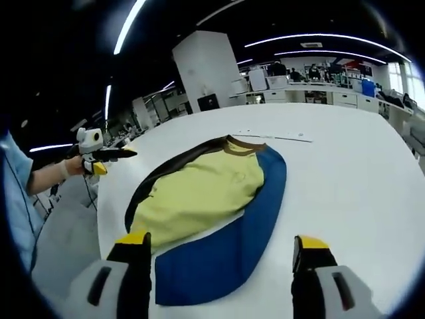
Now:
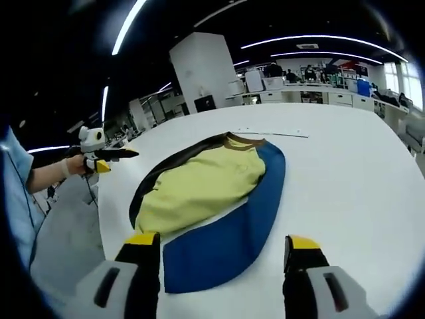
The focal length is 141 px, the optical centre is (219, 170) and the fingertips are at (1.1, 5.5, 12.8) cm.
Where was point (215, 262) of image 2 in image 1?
[207, 278]
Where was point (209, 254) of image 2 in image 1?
[201, 269]
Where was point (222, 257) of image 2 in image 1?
[214, 274]
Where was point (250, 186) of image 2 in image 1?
[247, 198]
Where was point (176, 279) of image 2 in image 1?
[168, 292]
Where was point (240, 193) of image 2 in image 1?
[236, 206]
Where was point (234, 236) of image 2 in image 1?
[227, 252]
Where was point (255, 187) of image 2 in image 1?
[252, 200]
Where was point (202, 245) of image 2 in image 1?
[195, 260]
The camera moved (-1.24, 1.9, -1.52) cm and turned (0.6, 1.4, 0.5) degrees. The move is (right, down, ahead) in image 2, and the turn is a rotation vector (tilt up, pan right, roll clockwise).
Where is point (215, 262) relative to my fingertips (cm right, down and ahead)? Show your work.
Same point in image 1: (207, 278)
Lens distortion: too large to triangulate
Estimated depth: about 14.3 cm
Right of the camera: about -0.5 cm
Down from the camera: about 11.1 cm
Offset = (right, down, depth) - fingertips = (-0.5, 11.1, 14.3) - (1.1, 5.5, 12.8) = (-1.6, 5.6, 1.5) cm
If I closed now, would that point be between the fingertips? no
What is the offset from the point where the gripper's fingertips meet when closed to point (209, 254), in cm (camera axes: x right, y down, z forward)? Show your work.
Same point in image 1: (201, 269)
Lens distortion: too large to triangulate
Estimated depth: about 15.5 cm
Right of the camera: about -1.3 cm
Down from the camera: about 10.7 cm
Offset = (right, down, depth) - fingertips = (-1.3, 10.7, 15.5) - (1.1, 5.5, 12.8) = (-2.4, 5.2, 2.7) cm
If I closed now, would that point be between the fingertips? no
